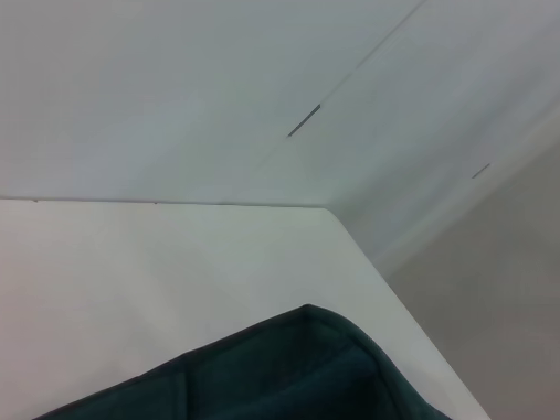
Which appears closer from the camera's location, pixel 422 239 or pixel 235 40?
pixel 235 40

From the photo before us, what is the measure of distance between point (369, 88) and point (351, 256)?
28.1 cm

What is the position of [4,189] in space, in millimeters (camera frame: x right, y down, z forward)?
(-182, -14, 449)

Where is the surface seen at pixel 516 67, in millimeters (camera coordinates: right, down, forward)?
(300, -181, 859)

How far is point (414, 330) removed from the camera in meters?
0.850

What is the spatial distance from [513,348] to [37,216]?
52.39 inches

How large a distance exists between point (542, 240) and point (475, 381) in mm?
369

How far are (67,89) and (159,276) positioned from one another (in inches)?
7.28

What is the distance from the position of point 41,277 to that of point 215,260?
7.85 inches

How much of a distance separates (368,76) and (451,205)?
2.650 feet

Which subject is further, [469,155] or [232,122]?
[469,155]

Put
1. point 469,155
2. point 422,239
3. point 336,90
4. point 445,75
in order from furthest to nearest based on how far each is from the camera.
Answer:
point 422,239
point 469,155
point 445,75
point 336,90

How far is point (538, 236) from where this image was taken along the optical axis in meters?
1.521

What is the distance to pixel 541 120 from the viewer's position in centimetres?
120.9

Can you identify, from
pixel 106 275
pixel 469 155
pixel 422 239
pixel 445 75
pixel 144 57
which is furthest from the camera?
pixel 422 239

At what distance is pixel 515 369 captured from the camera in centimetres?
156.0

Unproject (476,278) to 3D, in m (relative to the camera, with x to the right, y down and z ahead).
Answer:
(0.458, 0.160, 1.580)

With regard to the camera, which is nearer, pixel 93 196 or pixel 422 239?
pixel 93 196

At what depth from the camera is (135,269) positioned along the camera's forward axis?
516 millimetres

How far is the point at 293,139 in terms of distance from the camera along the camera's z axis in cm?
64.8

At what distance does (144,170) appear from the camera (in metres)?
0.533

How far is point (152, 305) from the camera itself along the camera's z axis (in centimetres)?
50.3

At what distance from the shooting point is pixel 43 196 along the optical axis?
18.99 inches
